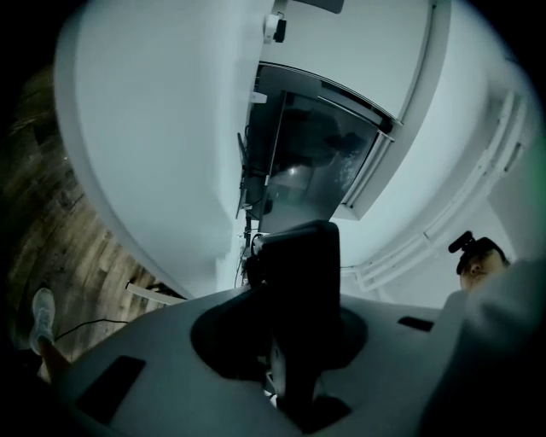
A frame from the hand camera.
**Question:** Depth estimate for point x=233, y=168, please.
[A] 367 mm
[B] 746 mm
[C] 524 mm
[D] 258 mm
**Answer:** A

**Question:** Give me the depth of point x=342, y=193.
[A] 536 mm
[B] 370 mm
**Answer:** A

**Question:** Which of point x=251, y=193 and point x=343, y=222 is at the greater distance from the camera?
[A] point x=343, y=222
[B] point x=251, y=193
**Answer:** A

**Question:** hey which is further back, point x=364, y=116 or point x=337, y=109
[A] point x=364, y=116
[B] point x=337, y=109
**Answer:** A

**Question:** Camera-to-point x=277, y=114 range?
[A] 96 mm
[B] 635 mm
[C] 180 mm
[D] 338 mm
**Answer:** D

